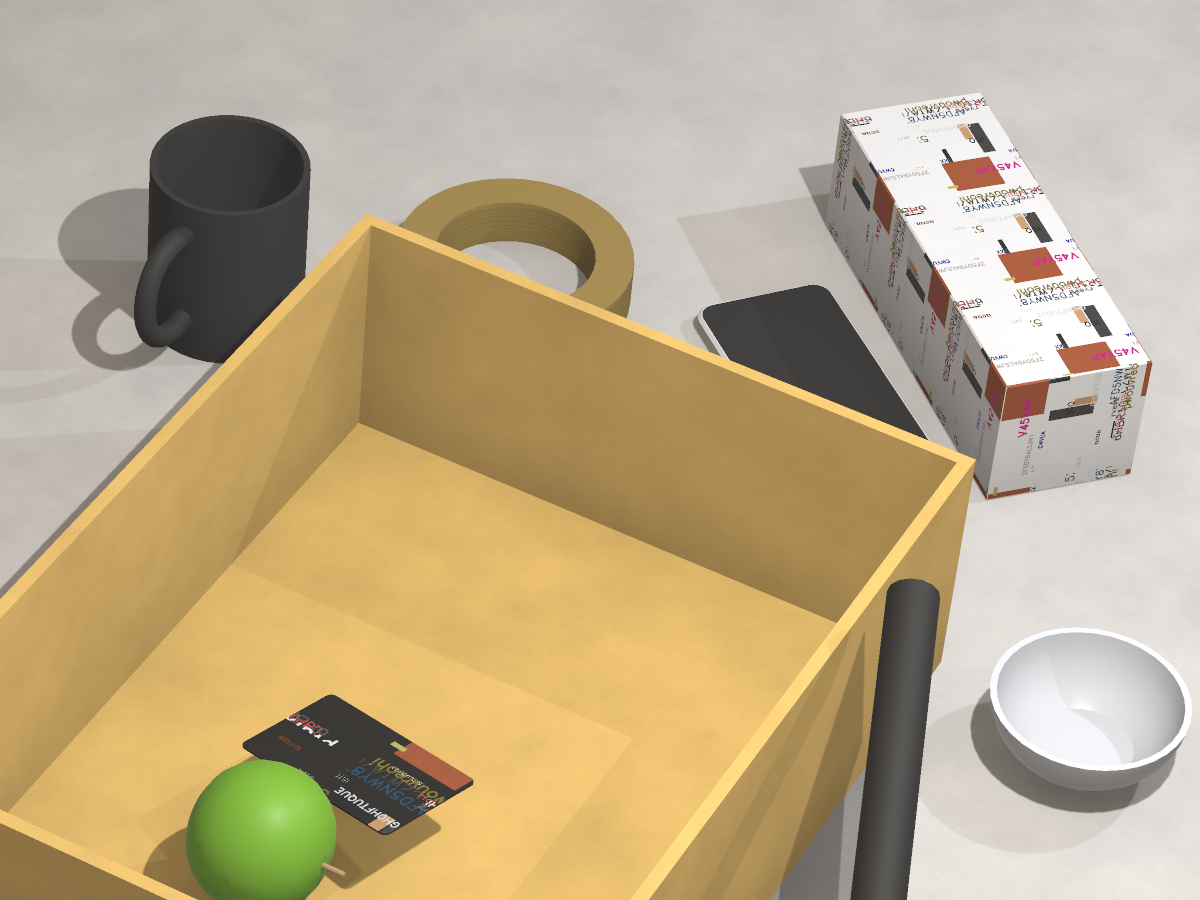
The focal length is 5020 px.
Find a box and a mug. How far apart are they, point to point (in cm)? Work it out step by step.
Box: at (987, 295), depth ≈ 230.0 cm
Mug: at (221, 233), depth ≈ 227.7 cm
Difference in the image plane ≈ 35.0 cm
Depth difference = 230.0 − 227.7 = 2.3 cm
Total distance = √(difference in the image plane² + depth difference²) = √(35.0² + 2.3²) = 35.1 cm
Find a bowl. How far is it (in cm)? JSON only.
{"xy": [1089, 707], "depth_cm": 219.6}
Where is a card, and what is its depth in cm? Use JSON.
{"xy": [360, 763], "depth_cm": 209.1}
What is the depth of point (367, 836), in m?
2.11
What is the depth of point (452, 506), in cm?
226.3
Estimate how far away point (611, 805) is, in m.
2.13
